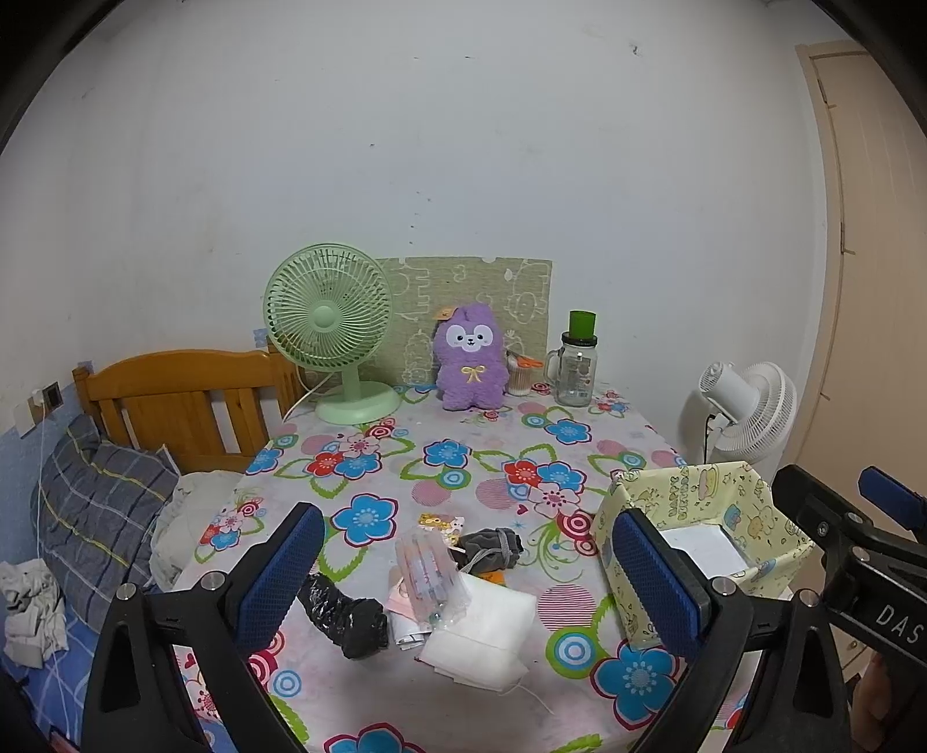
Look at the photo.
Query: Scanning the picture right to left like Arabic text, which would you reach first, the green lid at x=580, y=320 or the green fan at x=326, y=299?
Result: The green lid.
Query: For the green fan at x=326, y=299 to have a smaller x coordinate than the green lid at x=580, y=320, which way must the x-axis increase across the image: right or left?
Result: Right.
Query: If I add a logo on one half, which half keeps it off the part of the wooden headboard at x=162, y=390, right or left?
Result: Right.
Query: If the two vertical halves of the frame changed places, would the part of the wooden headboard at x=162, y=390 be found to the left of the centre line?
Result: No.
